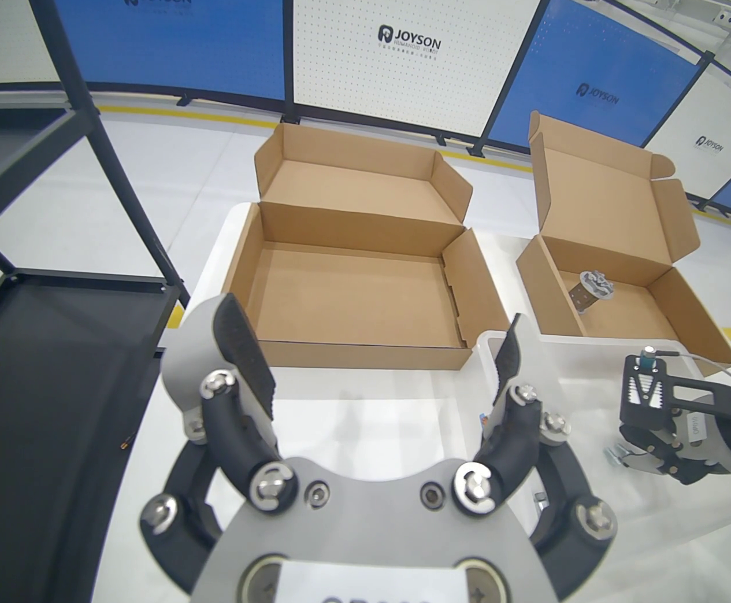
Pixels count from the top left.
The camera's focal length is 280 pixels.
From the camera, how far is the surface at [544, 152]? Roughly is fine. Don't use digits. Forty-seven centimetres
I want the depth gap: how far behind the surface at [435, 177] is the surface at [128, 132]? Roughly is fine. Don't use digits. One hundred centimetres
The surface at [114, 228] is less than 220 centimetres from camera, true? Yes
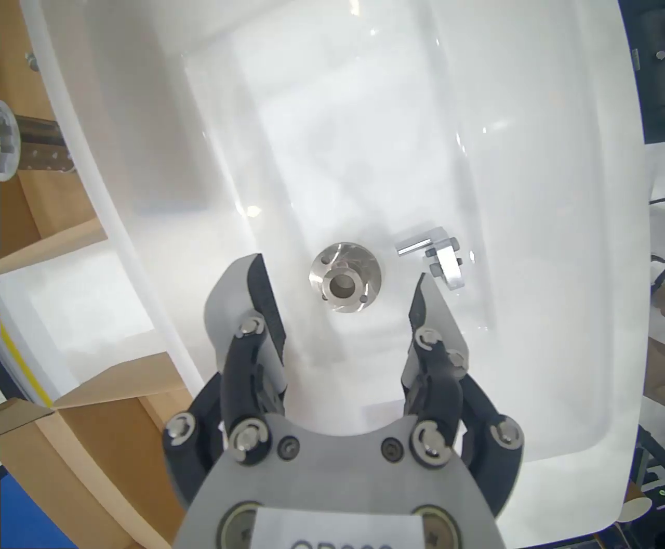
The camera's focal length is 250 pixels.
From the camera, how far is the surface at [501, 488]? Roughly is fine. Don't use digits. Six centimetres
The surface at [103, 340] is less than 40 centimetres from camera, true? Yes
